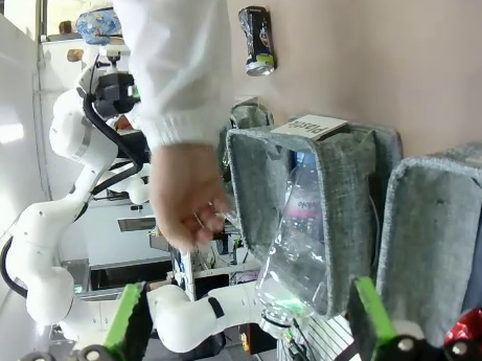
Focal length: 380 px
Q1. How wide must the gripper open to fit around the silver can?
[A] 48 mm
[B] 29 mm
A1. A

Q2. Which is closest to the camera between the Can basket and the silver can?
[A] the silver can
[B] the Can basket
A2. B

